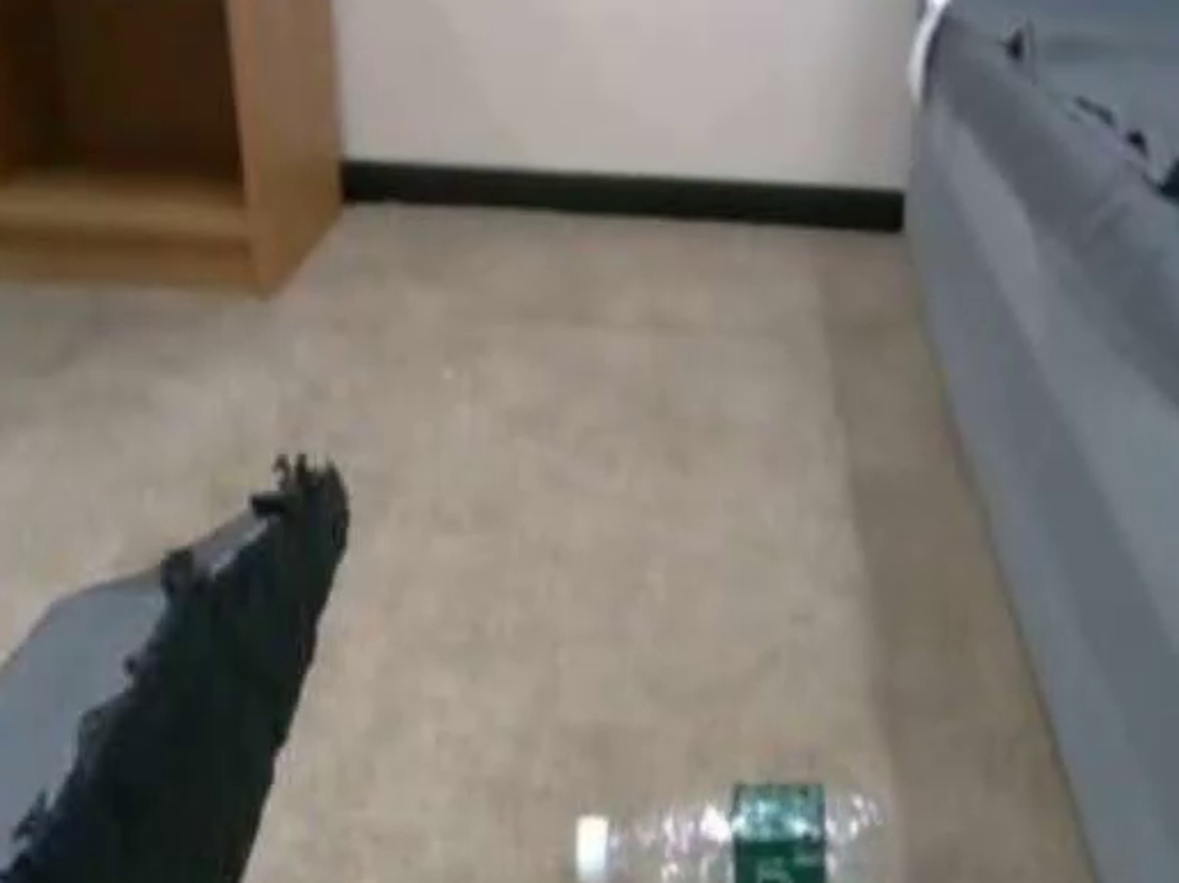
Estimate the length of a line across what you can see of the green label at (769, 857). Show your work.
Actual size ~ 5.1 cm
Opposite edges: (735, 859), (825, 856)
Apparent size = sqrt((825 - 735)**2 + (859 - 856)**2) = 90 px
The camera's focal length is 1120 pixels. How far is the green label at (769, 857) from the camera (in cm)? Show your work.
Distance = focal length * actual size / apparent size = 1120 * 5.1 / 90 = 63.5 cm
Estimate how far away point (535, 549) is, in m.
0.966
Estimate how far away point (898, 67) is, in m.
1.574
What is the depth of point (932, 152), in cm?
118.5
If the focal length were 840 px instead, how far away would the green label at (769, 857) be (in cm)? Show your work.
Distance = focal length * actual size / apparent size = 840 * 5.1 / 90 = 47.6 cm
